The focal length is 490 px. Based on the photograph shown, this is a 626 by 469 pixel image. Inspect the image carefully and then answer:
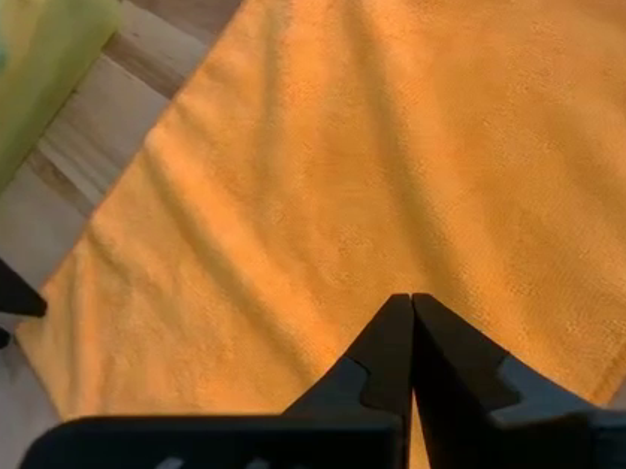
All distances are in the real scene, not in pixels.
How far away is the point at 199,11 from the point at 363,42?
0.138 meters

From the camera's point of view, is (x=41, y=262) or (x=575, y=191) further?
(x=41, y=262)

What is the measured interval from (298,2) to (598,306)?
0.241m

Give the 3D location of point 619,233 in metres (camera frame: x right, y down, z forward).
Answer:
(0.123, 0.000, 0.180)

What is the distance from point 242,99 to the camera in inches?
11.85

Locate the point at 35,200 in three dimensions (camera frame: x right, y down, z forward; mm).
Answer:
(-203, -25, 379)

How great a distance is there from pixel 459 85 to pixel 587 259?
0.338 ft

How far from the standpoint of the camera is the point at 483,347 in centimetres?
7.5

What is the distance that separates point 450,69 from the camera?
23.5 cm

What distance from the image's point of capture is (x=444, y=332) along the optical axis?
8.1 cm

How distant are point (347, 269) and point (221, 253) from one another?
0.262 feet

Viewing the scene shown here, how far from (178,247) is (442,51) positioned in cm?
18.6

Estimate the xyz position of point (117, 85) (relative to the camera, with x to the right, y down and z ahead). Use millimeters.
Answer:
(-139, -107, 365)

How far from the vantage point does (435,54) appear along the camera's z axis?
0.791ft

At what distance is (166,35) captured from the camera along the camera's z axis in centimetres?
35.3

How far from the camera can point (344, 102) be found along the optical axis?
0.262 meters

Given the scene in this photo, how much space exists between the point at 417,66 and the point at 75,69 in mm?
269

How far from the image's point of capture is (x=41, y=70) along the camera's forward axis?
365 millimetres

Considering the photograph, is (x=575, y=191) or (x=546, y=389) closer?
(x=546, y=389)

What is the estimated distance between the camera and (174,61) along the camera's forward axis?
341mm

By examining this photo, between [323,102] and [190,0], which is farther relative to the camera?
[190,0]

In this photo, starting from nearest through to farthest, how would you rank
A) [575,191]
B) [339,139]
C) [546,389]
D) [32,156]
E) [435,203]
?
1. [546,389]
2. [575,191]
3. [435,203]
4. [339,139]
5. [32,156]

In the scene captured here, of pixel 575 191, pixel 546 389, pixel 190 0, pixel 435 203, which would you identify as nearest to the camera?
pixel 546 389
